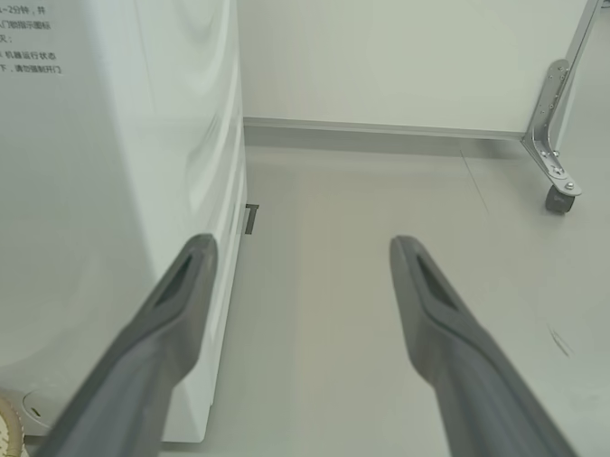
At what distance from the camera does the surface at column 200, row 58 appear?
35.8cm or so.

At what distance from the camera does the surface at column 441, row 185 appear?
83.8cm or so.

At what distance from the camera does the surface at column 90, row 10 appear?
17.0cm or so.

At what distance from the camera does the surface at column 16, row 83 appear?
18.7cm or so.

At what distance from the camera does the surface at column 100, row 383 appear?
6.3cm or so.

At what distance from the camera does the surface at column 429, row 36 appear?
73.9cm or so.

